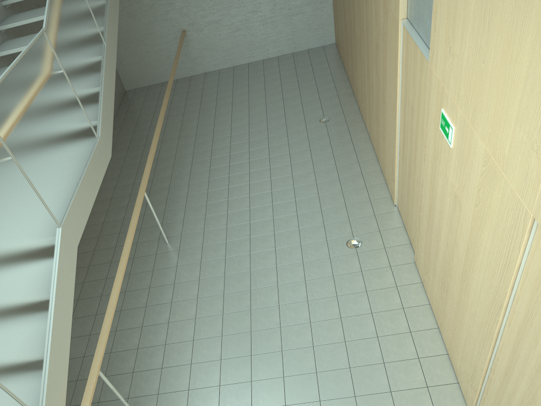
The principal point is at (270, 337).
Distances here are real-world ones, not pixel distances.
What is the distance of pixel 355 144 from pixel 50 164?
182 inches

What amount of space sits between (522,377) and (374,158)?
15.5 feet

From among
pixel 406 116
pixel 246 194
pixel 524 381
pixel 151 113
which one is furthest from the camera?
pixel 151 113

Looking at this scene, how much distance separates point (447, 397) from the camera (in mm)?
3924

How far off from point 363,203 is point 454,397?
301 centimetres

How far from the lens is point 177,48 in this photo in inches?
336

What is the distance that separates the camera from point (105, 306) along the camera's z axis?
5554 millimetres

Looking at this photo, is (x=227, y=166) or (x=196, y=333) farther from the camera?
(x=227, y=166)

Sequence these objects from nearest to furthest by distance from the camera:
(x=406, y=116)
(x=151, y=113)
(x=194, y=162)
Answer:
(x=406, y=116), (x=194, y=162), (x=151, y=113)

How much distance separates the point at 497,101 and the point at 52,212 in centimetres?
328

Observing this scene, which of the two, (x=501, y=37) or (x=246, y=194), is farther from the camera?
(x=246, y=194)

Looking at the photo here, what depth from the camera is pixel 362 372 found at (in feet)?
13.9

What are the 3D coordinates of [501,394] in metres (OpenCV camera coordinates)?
(1.59, 0.39, 3.09)

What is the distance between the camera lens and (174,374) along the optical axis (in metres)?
4.67

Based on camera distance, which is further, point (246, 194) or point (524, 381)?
point (246, 194)

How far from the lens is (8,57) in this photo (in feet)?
19.6

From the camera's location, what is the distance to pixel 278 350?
461 centimetres

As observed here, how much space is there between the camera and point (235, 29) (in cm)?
922

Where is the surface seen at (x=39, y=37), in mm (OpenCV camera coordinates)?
(-2000, -2596, 3884)

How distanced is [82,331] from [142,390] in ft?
4.39

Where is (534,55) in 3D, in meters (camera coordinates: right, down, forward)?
(1.17, -1.25, 1.99)

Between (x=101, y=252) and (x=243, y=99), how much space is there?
4458 mm

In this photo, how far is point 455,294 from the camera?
3682mm
